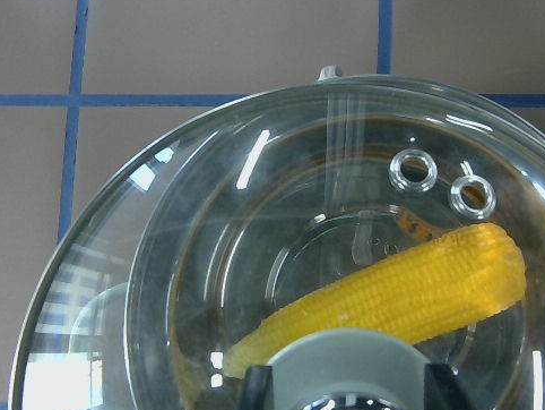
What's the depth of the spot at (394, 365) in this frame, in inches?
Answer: approx. 6.0in
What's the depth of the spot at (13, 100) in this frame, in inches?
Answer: approx. 17.3in
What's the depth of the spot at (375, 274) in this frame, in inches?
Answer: approx. 10.3in
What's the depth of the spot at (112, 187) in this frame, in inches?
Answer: approx. 8.2in
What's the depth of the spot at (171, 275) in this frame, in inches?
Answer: approx. 9.5in
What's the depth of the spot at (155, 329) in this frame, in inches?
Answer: approx. 9.5in
